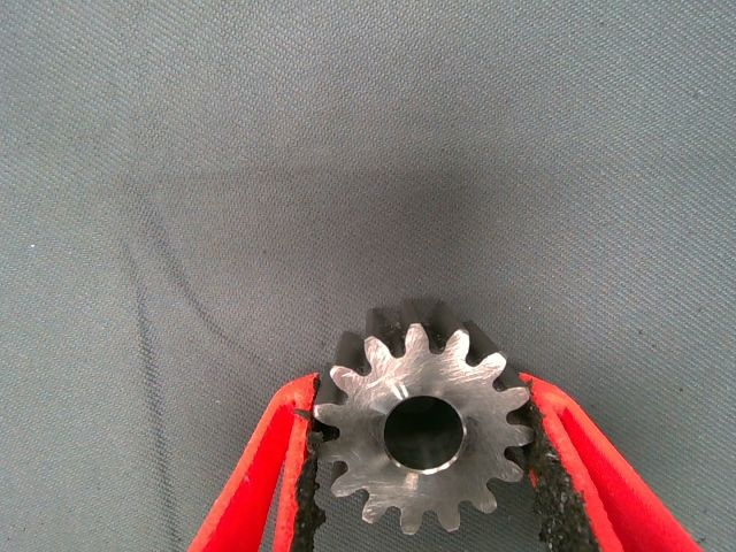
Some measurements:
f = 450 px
what is distance of pixel 552,30 to the camera 97 mm.
Judging from the image, how far is pixel 190,467 from pixel 696,447? 127 mm.
I'd like to know the distance between pixel 317,415 and pixel 704,281. 95 mm.
